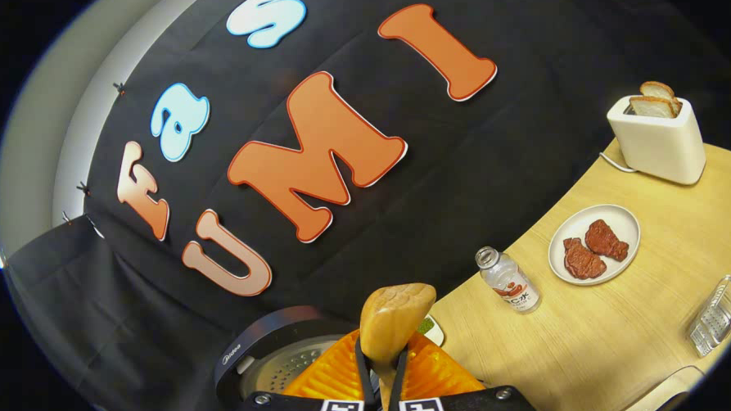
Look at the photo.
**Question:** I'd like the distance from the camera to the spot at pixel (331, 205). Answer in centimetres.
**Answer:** About 63.0 cm.

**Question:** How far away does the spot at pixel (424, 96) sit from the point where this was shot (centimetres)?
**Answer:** That's 53.4 cm.

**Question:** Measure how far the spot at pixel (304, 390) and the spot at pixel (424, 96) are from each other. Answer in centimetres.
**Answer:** 60.6 cm or so.

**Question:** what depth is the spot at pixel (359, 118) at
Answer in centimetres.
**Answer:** The spot at pixel (359, 118) sits about 55.9 cm away.

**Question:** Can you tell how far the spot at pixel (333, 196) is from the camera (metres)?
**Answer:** 0.621 m or so.

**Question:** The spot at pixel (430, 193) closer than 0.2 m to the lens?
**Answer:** No

